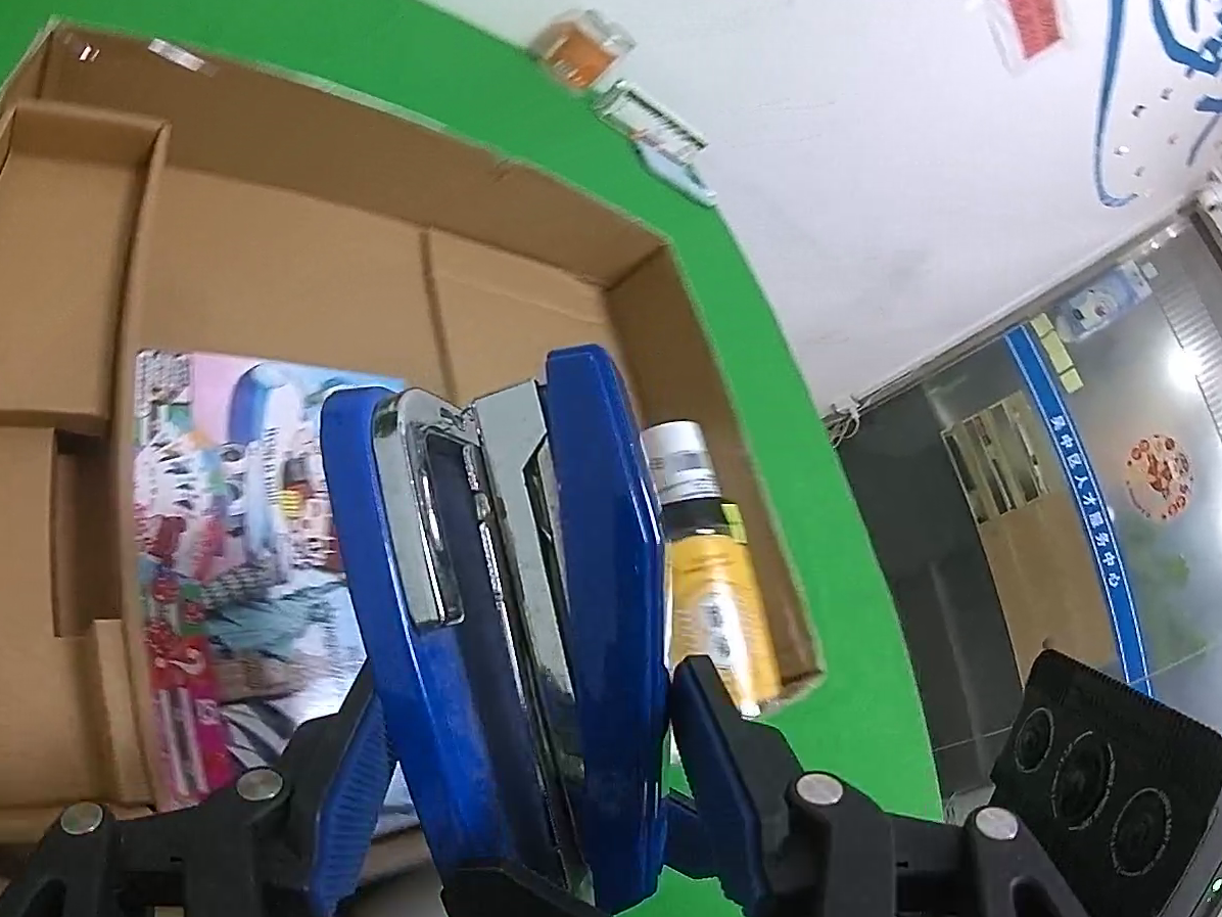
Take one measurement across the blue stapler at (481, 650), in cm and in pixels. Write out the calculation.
Actual size ≈ 5.1 cm
Endpoints: (372, 673), (665, 613)
Size in pixels = √((665 - 372)² + (673 - 613)²) = 299 px
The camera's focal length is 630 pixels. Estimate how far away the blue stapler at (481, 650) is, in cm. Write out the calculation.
Depth = focal length · actual size / size in pixels = 630 · 5.1 / 299 = 10.7 cm
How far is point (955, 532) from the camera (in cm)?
206.6
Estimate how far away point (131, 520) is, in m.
0.16
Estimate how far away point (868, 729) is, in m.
0.52
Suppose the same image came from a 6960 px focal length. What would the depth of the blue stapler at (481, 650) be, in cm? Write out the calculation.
Depth = focal length · actual size / size in pixels = 6960 · 5.1 / 299 = 118.7 cm
